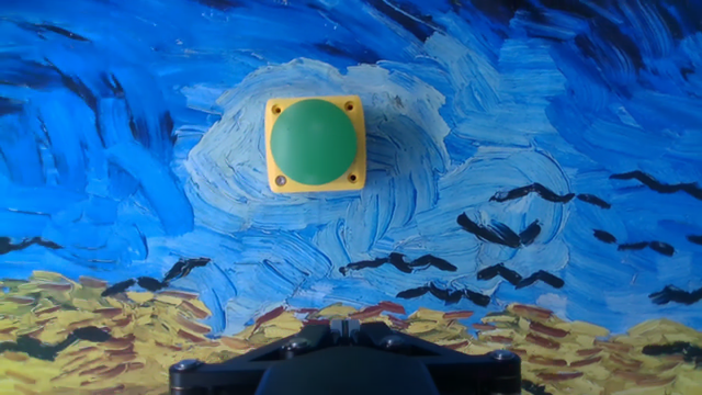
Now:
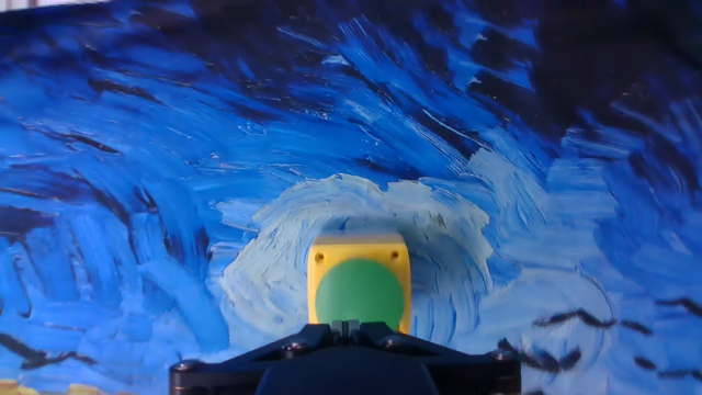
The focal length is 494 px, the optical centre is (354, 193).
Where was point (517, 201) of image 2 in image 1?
[471, 81]
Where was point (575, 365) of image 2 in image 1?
[535, 239]
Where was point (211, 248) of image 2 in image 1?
[175, 131]
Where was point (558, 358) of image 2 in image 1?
[518, 231]
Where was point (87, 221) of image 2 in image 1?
[55, 106]
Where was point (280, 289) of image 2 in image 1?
[243, 171]
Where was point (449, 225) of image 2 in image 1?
[407, 106]
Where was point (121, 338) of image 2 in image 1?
[85, 222]
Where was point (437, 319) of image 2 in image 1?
[397, 198]
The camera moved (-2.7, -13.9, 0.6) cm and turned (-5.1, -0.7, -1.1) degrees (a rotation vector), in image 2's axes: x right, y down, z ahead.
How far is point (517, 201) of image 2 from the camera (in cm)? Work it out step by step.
Same point in image 1: (471, 81)
Lens distortion: small
With the camera's turn undone = (471, 81) rotated by (5.1, 0.7, 1.1) degrees = (483, 36)
Parallax in y = 36 - 201 = -165 px
Pixels from centre = 36 - 193 = -157 px
Depth = (focal length * move down - pixels from centre * move ahead) / parallax = (494 * (-13.9) - (-157) * 0.6) / (-165) = (-6866.6 - (-94.2)) / (-165) = -6772.4 / (-165) = 41.0 cm
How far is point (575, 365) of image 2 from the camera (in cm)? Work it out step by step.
Same point in image 1: (535, 239)
Lens distortion: small
With the camera's turn undone = (535, 239) rotated by (5.1, 0.7, 1.1) degrees = (541, 199)
Parallax in y = 199 - 365 = -166 px
Pixels from centre = 199 - 193 = 6 px
Depth = (focal length * move down - pixels from centre * move ahead) / parallax = (494 * (-13.9) - 6 * 0.6) / (-166) = (-6866.6 - 3.6) / (-166) = -6870.2 / (-166) = 41.4 cm
